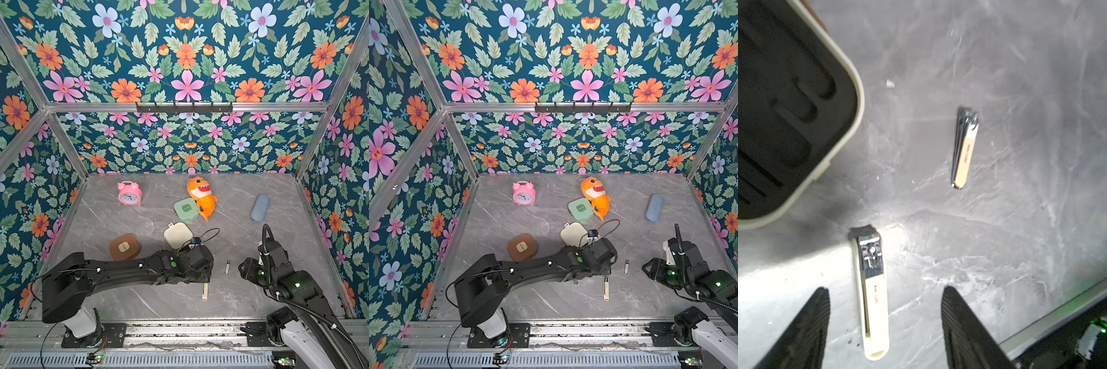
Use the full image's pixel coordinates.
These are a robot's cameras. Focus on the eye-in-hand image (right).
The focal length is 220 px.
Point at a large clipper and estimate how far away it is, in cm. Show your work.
Position in the image: (873, 292)
Edges: (859, 296), (886, 294)
Span in the image = √((886 - 859)² + (296 - 294)²) = 27 px
True span ≈ 1.9 cm
Depth = focal length × true span / span in the image = 220 × 1.9 / 27 = 15.5 cm
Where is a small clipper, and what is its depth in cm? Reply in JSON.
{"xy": [965, 148], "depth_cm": 17.0}
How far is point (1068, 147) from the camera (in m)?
0.223
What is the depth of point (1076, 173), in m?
0.230
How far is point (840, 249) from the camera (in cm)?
14.6
